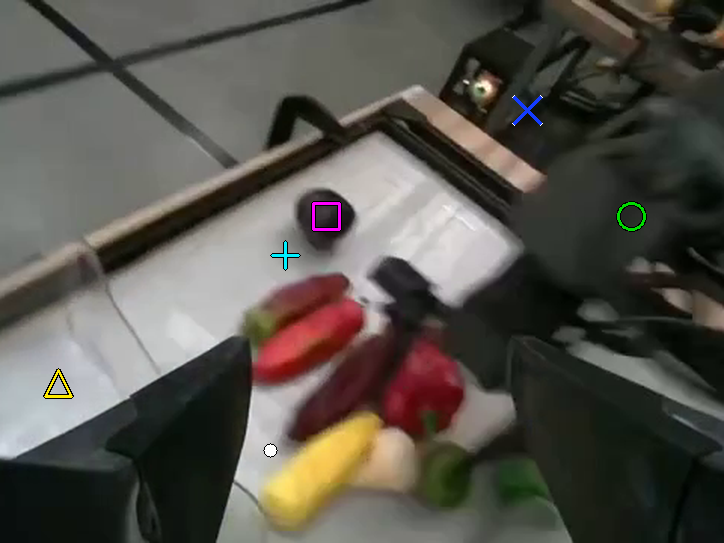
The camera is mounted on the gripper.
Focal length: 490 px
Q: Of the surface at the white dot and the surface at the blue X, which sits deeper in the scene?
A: The surface at the blue X
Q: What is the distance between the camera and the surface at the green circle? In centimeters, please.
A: 24.0 cm
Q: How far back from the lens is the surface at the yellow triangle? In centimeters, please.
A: 36.1 cm
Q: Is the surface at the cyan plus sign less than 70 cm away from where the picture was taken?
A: Yep
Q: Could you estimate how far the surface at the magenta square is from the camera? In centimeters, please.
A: 50.5 cm
